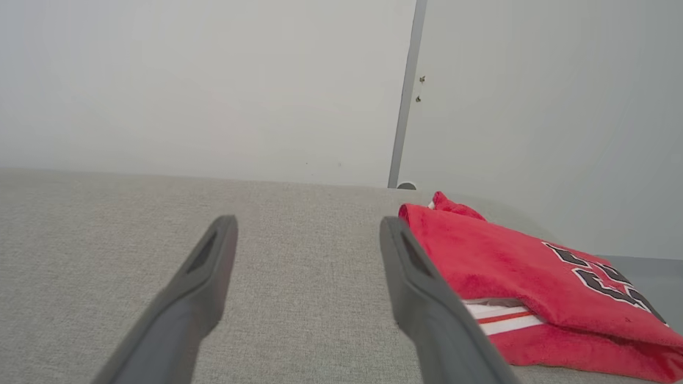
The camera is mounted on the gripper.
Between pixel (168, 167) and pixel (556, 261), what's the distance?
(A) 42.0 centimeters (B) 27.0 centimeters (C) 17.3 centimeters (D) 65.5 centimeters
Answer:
D
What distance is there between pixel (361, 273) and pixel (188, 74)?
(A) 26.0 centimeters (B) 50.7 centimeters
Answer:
B
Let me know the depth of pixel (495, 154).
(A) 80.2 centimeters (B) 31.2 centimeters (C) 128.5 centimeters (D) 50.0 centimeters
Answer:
A
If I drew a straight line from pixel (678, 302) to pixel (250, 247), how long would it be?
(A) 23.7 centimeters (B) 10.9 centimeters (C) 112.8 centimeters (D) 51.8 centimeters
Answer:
C
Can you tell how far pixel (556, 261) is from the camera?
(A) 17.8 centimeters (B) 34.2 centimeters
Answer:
B
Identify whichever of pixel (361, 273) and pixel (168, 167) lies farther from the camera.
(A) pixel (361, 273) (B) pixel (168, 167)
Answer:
B
